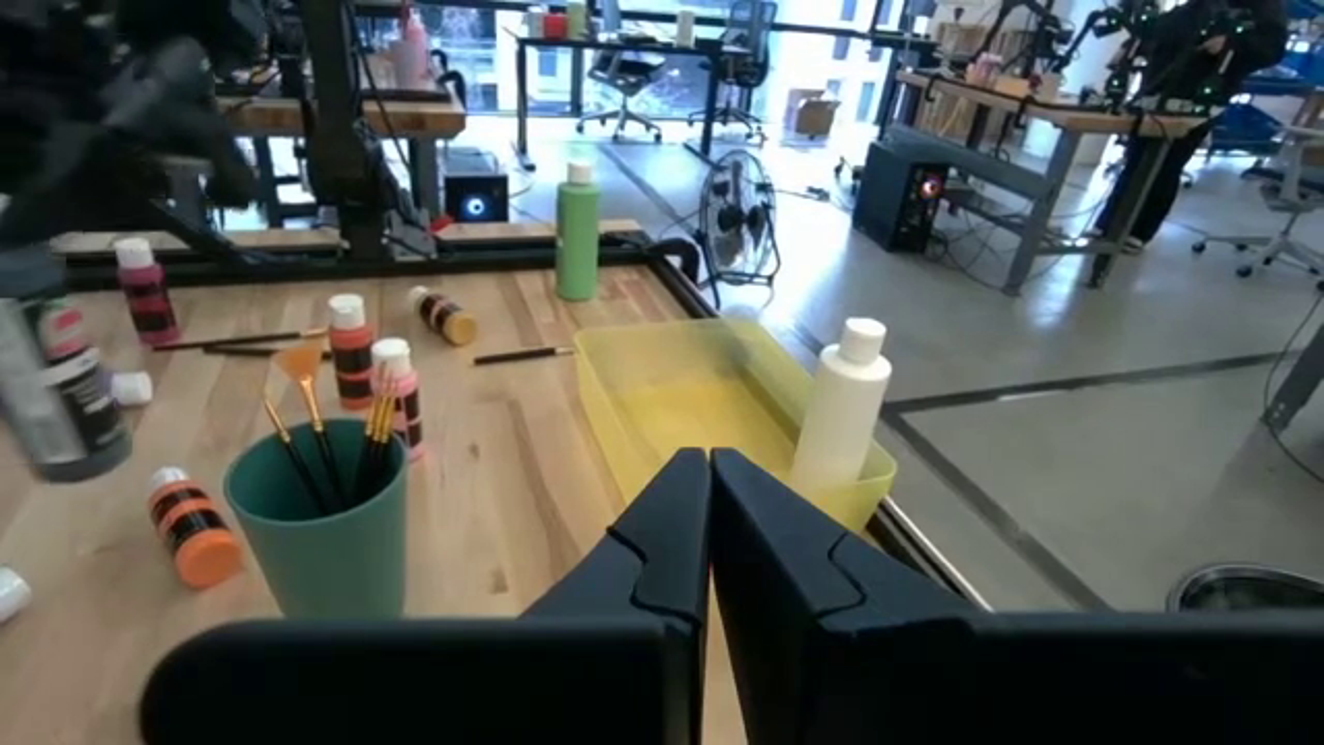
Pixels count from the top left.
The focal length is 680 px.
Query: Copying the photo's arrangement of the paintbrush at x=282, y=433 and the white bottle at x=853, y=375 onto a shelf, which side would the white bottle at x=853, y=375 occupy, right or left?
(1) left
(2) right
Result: (2) right
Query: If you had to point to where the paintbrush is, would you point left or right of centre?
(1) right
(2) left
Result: (2) left
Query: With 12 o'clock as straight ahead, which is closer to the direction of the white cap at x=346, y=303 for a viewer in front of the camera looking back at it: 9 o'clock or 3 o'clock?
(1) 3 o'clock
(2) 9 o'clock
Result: (1) 3 o'clock
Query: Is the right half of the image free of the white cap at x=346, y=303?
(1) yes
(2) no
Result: (1) yes
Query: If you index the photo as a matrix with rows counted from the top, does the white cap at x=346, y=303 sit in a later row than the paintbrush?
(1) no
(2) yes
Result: (1) no
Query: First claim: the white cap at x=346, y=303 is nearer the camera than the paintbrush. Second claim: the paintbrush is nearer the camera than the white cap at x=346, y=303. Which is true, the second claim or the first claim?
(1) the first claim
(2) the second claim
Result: (2) the second claim
